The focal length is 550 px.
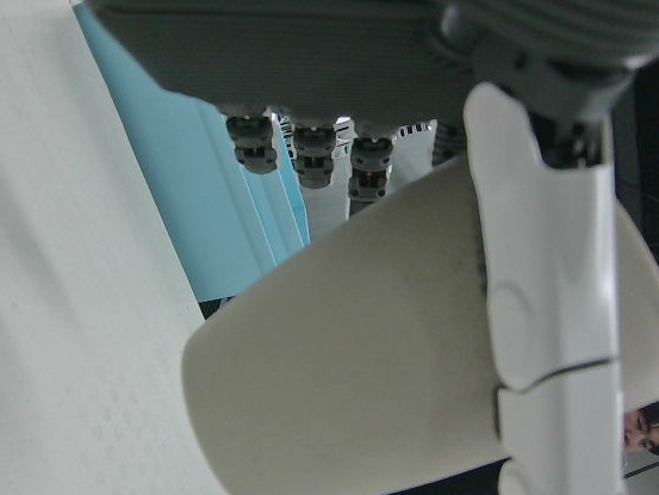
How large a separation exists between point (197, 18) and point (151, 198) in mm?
453

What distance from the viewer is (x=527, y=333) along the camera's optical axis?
0.266 ft

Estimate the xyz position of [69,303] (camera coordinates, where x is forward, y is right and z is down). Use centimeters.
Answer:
(31.8, -15.2, 3.3)

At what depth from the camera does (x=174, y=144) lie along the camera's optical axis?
501mm

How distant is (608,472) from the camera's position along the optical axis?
8.4cm

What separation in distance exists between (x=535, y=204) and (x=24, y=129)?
0.333 metres

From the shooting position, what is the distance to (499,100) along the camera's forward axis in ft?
0.245

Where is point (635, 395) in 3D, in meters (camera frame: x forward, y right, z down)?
(0.104, 0.057, 0.028)

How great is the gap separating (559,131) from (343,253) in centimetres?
5.3

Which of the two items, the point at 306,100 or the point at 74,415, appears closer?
the point at 306,100

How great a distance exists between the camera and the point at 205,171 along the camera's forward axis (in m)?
0.513

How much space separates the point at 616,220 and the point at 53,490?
0.888 feet

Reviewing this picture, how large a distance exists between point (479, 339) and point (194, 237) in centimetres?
46.4

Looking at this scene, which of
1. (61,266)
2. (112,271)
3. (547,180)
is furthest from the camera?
(112,271)

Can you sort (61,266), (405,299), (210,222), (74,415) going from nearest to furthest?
(405,299) → (74,415) → (61,266) → (210,222)

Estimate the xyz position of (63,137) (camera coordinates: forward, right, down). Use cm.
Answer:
(37.1, -18.1, -7.5)

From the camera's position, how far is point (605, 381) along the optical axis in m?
0.080

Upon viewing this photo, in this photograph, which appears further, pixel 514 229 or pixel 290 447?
pixel 290 447

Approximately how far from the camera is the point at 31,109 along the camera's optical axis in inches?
13.37

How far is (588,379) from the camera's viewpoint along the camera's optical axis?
8.0 cm

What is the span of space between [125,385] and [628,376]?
0.322 m

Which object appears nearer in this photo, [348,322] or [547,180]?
[547,180]

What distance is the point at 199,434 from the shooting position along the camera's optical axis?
0.117m
